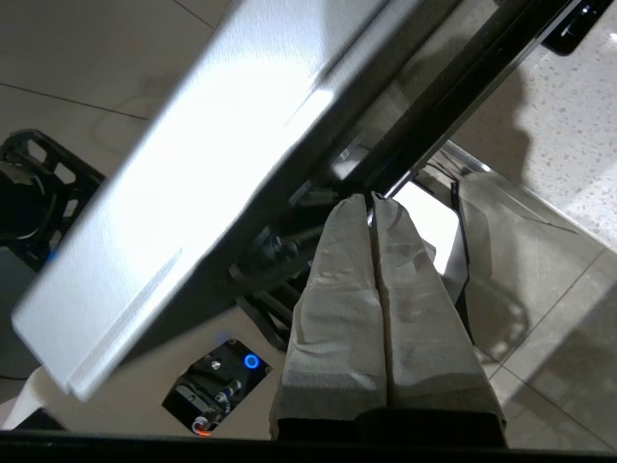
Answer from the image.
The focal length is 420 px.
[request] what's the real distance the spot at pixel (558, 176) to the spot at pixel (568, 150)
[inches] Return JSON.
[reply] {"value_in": 0.8}
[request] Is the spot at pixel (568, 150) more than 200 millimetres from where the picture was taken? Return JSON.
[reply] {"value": true}
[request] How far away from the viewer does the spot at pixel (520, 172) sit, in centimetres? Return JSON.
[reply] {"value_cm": 32.1}
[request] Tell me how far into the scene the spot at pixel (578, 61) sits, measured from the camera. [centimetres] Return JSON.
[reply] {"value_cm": 29.9}
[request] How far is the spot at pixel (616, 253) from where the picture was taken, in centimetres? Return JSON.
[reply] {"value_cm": 30.4}
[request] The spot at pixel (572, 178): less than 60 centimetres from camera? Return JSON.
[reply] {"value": true}
